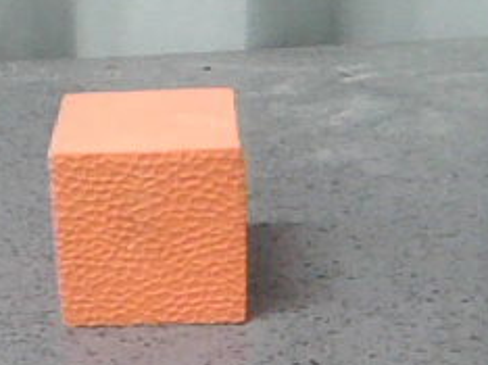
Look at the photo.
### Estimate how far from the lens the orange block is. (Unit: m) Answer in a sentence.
Looking through the camera, the orange block is about 0.305m away.

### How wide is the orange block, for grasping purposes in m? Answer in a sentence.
The width of the orange block is 0.058m.

